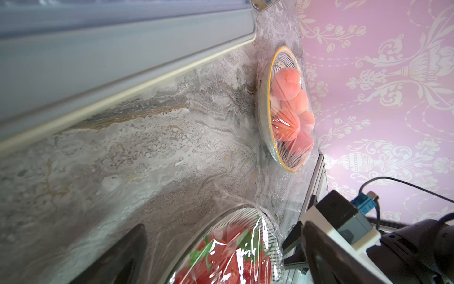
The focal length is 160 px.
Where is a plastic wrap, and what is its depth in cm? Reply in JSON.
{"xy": [286, 116], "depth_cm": 23.9}
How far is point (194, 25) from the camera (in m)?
0.089
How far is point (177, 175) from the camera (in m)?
0.148
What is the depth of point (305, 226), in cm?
9.2
